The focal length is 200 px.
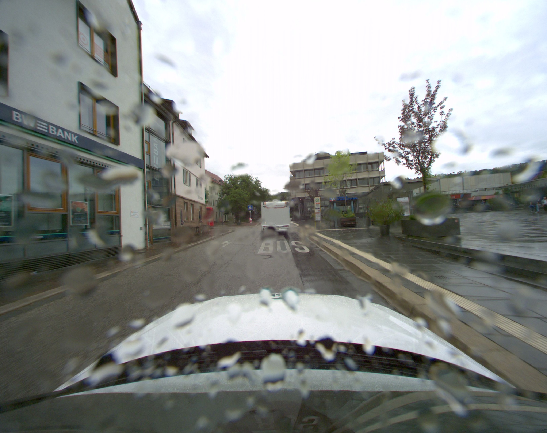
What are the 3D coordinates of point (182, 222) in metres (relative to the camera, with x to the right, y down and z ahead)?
(-6.73, 0.49, 14.47)

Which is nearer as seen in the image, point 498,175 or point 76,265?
point 76,265

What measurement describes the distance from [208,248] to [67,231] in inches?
197

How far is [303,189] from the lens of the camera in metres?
56.8

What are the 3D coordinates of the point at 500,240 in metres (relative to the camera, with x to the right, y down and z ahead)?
(7.36, 0.81, 6.75)

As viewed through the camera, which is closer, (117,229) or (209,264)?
(209,264)

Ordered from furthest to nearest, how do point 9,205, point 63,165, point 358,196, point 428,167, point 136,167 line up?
point 358,196, point 136,167, point 428,167, point 63,165, point 9,205

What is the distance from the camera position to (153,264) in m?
6.92

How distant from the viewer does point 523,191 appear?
3750 cm

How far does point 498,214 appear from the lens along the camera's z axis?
22.5 meters

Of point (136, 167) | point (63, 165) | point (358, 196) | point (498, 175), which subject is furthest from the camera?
point (498, 175)

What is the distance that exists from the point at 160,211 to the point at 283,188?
22.5 metres

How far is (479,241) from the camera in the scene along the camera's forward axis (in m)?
6.56

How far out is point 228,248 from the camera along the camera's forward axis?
33.1ft

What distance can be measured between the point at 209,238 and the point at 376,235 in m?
10.7

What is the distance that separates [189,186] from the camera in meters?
17.8

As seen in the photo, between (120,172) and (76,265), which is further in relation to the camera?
(120,172)

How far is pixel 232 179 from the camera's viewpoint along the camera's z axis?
48.5 meters

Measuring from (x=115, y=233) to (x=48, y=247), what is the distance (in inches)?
97.5

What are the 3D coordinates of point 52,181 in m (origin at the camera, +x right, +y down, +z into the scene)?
(-7.69, -1.14, 7.02)

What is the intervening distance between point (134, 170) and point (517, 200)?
5861cm

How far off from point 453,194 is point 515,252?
70.8 meters

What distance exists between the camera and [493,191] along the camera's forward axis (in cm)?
7806
